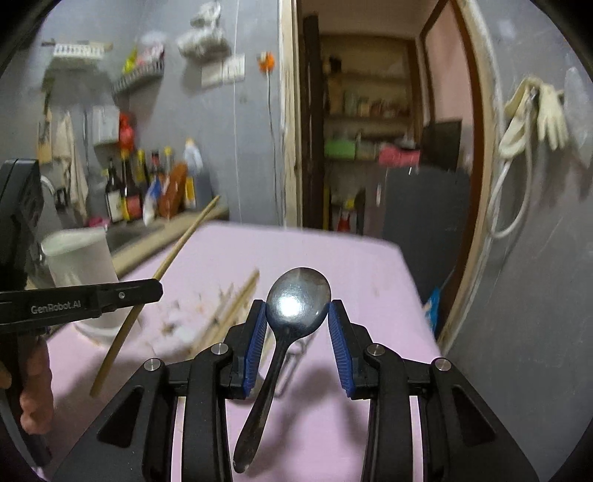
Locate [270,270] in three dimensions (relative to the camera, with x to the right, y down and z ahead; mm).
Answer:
(-37, 36, 364)

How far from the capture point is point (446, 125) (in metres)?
0.908

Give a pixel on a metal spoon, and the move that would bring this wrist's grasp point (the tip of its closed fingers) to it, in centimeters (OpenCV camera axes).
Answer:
(298, 296), offset (0.1, -1.0, -0.9)

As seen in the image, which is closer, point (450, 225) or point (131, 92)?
point (131, 92)

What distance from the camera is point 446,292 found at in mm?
867

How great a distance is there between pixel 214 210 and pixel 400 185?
31.93 inches

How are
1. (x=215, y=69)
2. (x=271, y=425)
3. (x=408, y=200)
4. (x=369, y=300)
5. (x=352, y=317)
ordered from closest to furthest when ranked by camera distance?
(x=271, y=425) < (x=352, y=317) < (x=369, y=300) < (x=215, y=69) < (x=408, y=200)

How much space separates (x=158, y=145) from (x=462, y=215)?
4.804ft

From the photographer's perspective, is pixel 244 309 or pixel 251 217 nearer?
pixel 244 309

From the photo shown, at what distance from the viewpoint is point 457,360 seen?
2.513 feet

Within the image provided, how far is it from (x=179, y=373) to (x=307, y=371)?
15.3 centimetres

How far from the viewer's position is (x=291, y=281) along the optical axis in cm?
13.0

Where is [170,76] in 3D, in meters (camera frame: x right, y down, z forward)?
(-0.496, -0.689, 0.618)

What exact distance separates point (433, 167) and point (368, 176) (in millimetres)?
422

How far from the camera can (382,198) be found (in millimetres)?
1030

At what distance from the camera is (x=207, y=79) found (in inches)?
23.77

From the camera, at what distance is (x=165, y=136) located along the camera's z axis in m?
0.728

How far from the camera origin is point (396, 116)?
1.562 m
